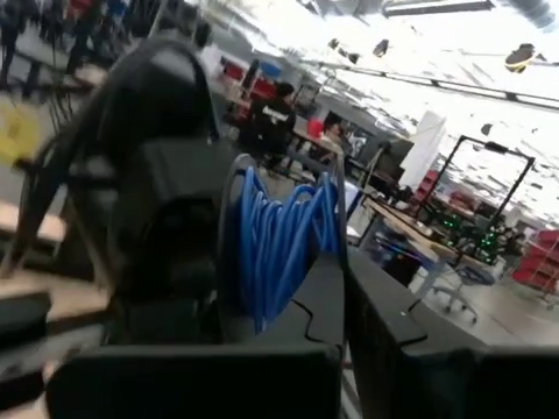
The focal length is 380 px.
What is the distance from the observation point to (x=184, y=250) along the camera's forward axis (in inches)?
7.78

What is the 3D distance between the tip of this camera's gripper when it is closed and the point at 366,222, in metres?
3.861

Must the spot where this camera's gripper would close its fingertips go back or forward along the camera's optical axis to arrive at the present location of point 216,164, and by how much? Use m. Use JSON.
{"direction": "forward", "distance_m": 0.086}

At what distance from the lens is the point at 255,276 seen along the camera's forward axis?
0.114m

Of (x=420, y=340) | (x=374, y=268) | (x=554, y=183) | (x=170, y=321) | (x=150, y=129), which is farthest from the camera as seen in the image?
(x=554, y=183)

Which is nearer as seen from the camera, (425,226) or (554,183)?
(425,226)

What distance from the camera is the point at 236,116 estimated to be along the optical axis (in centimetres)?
399.9

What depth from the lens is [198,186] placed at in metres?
0.183

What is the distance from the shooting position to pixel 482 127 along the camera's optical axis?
4742mm

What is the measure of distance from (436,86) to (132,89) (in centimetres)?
519.6

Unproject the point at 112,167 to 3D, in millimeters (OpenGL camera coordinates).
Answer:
(-98, 25, -228)

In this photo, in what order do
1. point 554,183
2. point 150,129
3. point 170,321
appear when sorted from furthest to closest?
1. point 554,183
2. point 150,129
3. point 170,321

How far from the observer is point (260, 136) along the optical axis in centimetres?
405.9

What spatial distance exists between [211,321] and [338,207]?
4.72 inches

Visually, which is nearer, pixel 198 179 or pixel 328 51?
pixel 198 179

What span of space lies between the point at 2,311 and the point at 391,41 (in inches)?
211.52

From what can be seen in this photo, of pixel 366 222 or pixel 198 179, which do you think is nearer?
pixel 198 179

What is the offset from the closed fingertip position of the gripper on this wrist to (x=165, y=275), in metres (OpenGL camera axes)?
(-0.075, -0.016, -0.087)

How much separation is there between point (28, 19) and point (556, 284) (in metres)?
6.127

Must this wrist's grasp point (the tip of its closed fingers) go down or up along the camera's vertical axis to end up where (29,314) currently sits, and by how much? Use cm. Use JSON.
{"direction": "down", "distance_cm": 2.4}

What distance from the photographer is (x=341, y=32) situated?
5.030 metres

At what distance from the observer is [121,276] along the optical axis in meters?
0.197

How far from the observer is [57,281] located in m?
0.553

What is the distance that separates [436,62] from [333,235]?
5.277 m

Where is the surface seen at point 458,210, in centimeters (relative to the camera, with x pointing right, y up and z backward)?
(165.8, -0.4, -336.8)

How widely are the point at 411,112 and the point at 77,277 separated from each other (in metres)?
5.125

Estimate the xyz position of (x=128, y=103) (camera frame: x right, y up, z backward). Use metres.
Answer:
(-0.085, 0.060, -0.217)
